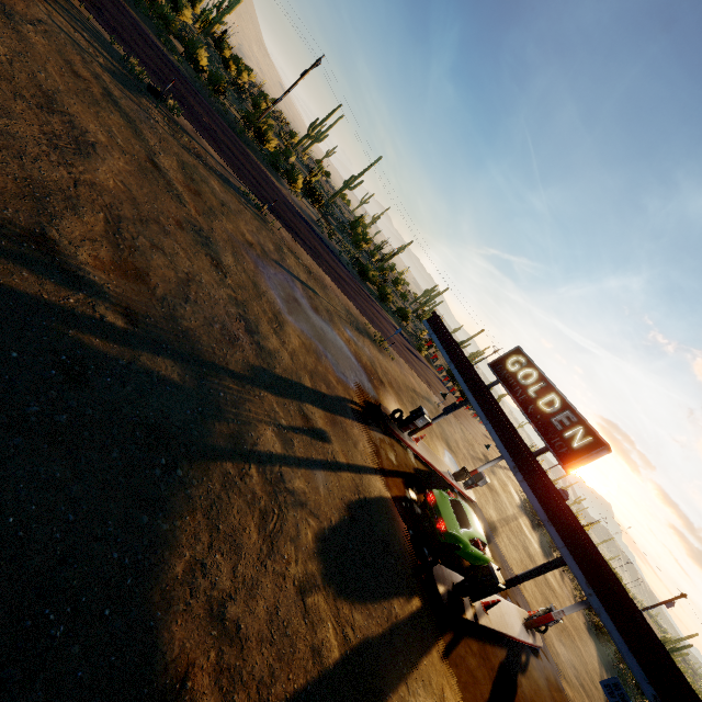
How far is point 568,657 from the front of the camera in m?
20.2

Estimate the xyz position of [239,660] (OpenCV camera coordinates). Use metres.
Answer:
(-1.56, 4.35, 4.93)

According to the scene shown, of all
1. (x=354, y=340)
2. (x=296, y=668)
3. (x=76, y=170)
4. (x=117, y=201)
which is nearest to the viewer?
(x=296, y=668)

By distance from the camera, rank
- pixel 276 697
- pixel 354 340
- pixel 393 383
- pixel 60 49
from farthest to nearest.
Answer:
pixel 393 383 → pixel 354 340 → pixel 60 49 → pixel 276 697

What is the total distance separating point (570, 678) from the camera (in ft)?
59.8

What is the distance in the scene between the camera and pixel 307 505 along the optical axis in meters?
8.20

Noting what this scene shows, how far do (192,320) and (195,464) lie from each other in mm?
3810

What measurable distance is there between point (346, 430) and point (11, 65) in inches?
522

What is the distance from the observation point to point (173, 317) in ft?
26.9

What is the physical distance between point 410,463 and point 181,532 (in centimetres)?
1248

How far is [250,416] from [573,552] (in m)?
8.46

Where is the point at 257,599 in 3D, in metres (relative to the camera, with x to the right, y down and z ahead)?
(-1.53, 4.06, 5.73)

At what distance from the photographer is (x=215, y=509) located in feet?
20.1

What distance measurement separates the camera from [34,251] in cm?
612

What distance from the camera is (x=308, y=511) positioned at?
812cm

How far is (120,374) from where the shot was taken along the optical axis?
6105mm

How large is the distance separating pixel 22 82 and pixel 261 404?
32.0ft

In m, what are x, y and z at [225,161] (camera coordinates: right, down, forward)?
(-6.72, -10.12, 18.78)

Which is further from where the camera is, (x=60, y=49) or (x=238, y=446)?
(x=60, y=49)

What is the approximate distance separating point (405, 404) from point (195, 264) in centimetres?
1521

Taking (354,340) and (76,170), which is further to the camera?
(354,340)

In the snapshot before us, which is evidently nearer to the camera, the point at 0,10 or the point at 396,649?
the point at 396,649

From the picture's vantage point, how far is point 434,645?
921 centimetres
